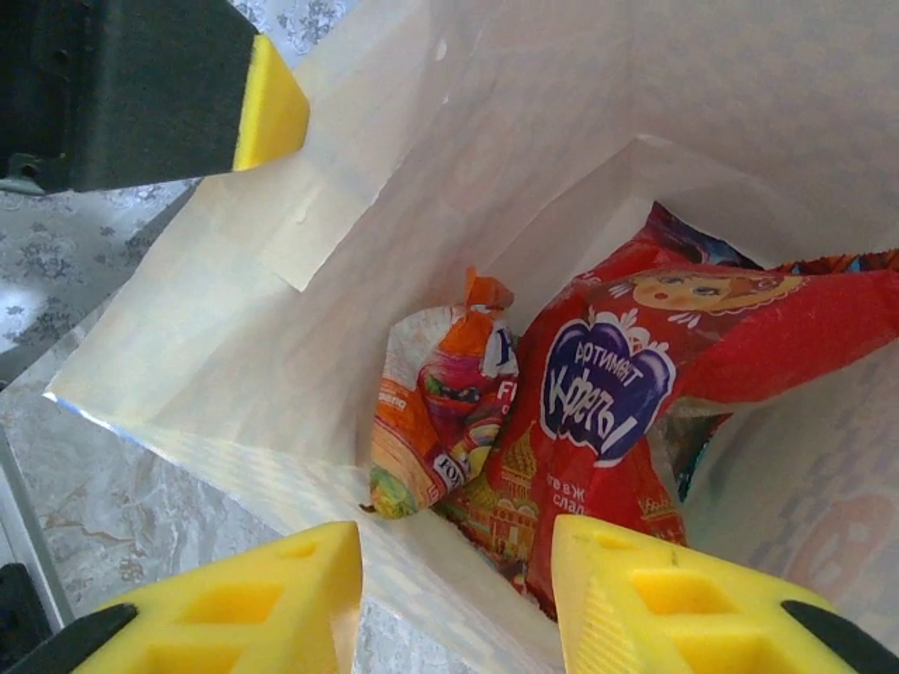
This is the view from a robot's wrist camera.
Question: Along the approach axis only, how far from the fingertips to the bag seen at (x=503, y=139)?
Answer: The bag seen at (x=503, y=139) is 22.4 cm ahead.

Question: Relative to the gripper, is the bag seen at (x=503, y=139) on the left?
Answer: Nope.

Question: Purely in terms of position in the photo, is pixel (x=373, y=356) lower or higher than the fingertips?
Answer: Pixel (x=373, y=356) is higher in the photo.

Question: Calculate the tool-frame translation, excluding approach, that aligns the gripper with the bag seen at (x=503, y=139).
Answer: You'd move 2.6 cm to the right and 4.4 cm up.

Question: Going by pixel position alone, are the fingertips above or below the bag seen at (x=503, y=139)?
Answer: The fingertips appear below the bag seen at (x=503, y=139) in the shot.

